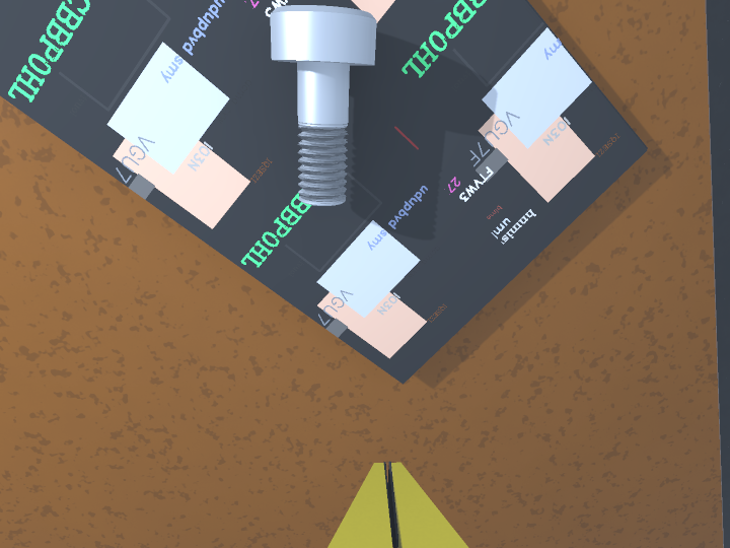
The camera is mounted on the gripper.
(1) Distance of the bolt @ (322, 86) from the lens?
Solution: approximately 16.7 centimetres
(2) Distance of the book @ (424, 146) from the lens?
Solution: approximately 20.6 centimetres
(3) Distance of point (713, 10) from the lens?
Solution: approximately 101.7 centimetres
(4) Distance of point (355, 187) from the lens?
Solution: approximately 21.1 centimetres
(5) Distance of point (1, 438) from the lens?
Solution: approximately 26.1 centimetres
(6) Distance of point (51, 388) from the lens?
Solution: approximately 25.1 centimetres
